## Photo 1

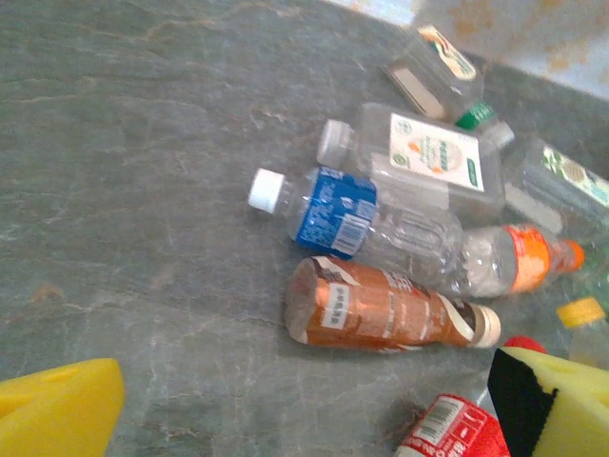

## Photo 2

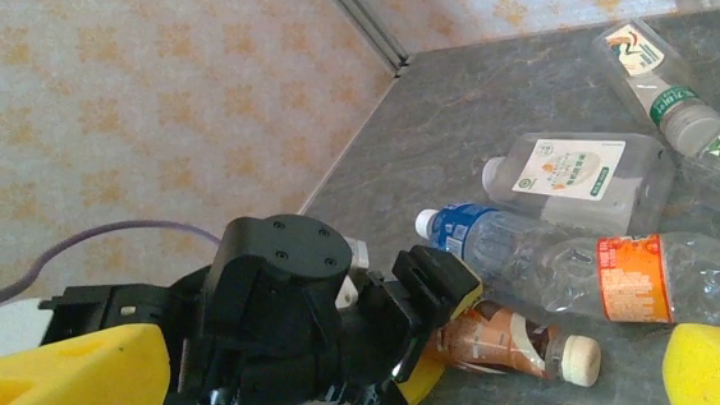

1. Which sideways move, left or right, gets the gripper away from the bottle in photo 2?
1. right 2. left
2.
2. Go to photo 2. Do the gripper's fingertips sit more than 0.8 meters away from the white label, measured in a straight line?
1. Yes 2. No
2.
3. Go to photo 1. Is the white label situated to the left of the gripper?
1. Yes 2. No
2.
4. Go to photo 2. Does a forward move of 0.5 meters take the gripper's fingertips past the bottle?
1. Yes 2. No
1.
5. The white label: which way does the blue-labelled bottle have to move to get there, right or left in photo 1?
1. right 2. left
1.
